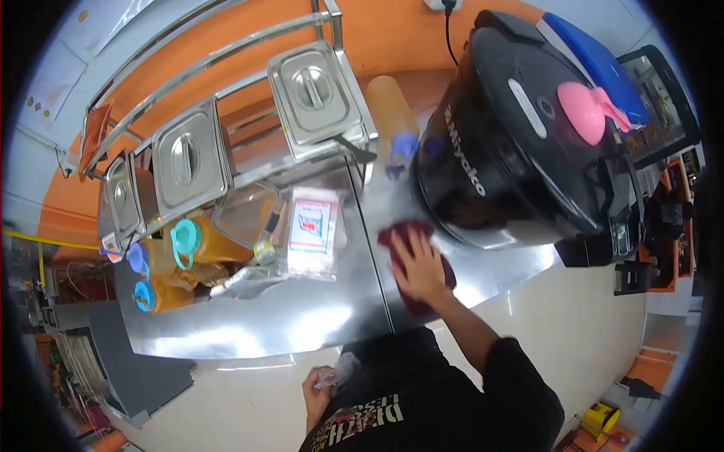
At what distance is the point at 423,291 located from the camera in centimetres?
48.1

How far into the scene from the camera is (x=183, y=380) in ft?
3.37

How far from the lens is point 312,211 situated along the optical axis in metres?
0.37

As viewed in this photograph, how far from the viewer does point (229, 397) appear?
119.0 centimetres

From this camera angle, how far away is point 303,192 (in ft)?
1.27

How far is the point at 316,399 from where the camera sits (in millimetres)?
369

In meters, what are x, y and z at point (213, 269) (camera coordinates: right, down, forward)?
(-0.294, 0.090, 0.393)

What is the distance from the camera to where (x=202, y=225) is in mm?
330

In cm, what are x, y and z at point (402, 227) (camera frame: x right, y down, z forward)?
(9.2, 0.6, 50.0)

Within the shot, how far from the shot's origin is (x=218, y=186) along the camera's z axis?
295 millimetres

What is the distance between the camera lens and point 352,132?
12.29 inches
